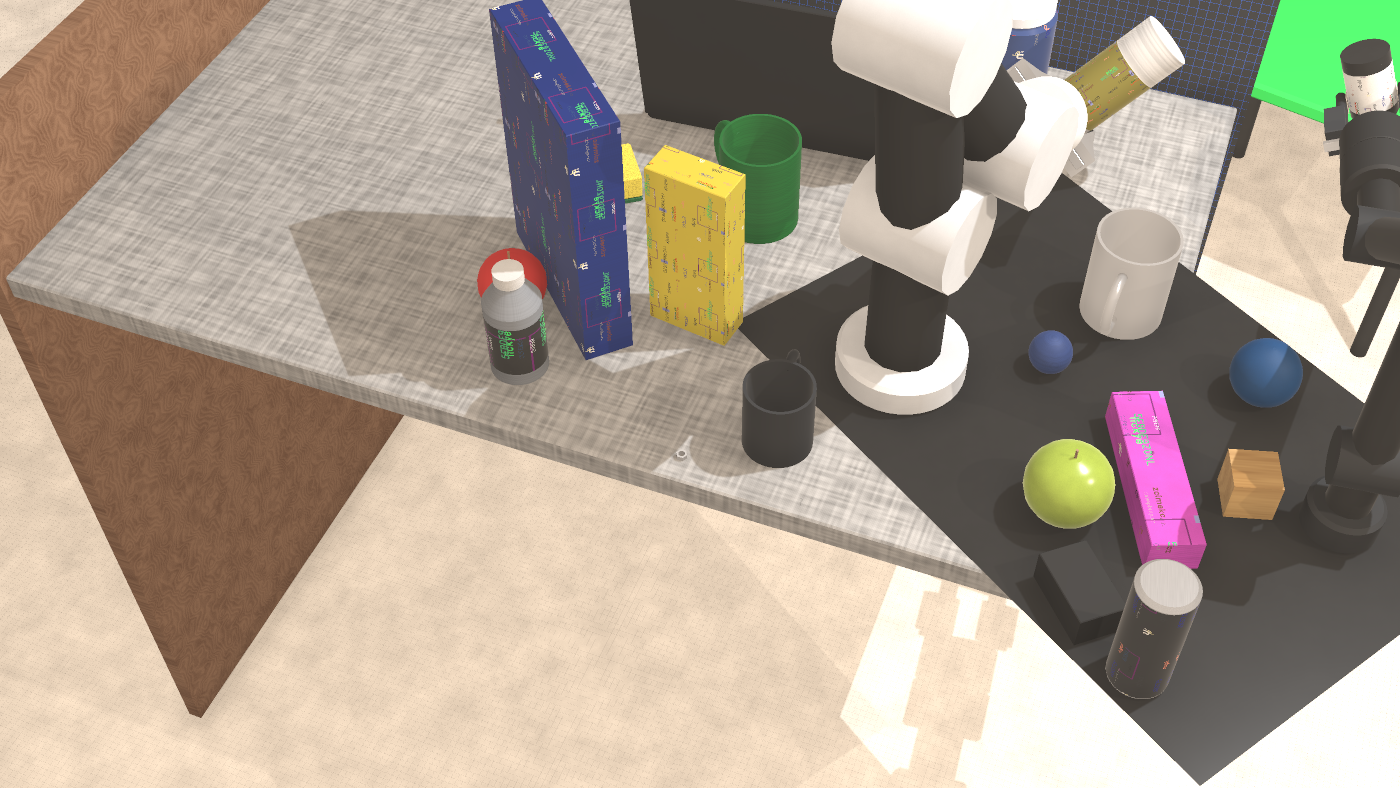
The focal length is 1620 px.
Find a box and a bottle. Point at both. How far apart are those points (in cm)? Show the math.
Box: at (1154, 478), depth ≈ 146.6 cm
Bottle: at (514, 325), depth ≈ 153.5 cm
Difference across the image ≈ 60.3 cm
Depth difference = 153.5 - 146.6 = 6.9 cm
Distance = sqrt(difference across the image^2 + depth difference^2) = sqrt(60.3^2 + 6.9^2) = 60.7 cm
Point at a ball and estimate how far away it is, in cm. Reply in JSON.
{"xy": [1050, 352], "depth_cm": 157.1}
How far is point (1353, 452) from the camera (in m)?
1.386
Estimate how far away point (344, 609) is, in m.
2.485
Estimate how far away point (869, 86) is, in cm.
171.2
